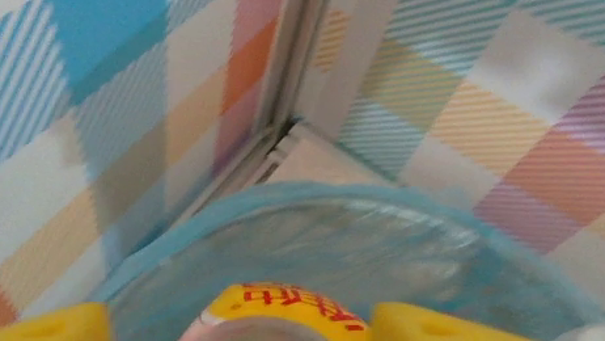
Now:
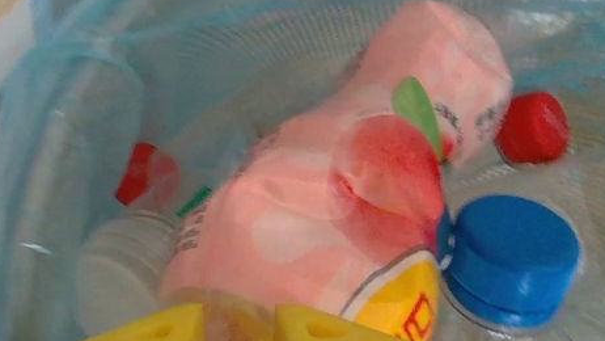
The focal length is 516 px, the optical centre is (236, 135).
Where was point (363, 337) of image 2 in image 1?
on the gripper
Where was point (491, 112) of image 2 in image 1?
out of view
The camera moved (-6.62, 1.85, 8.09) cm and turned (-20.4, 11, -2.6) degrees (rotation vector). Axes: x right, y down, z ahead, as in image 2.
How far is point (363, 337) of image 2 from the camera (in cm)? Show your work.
Same point in image 1: it moves with the camera, so can't triangulate
Depth ≈ 7.5 cm
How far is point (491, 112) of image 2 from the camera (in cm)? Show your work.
Same point in image 1: out of view, so can't triangulate
Depth ≈ 18.2 cm
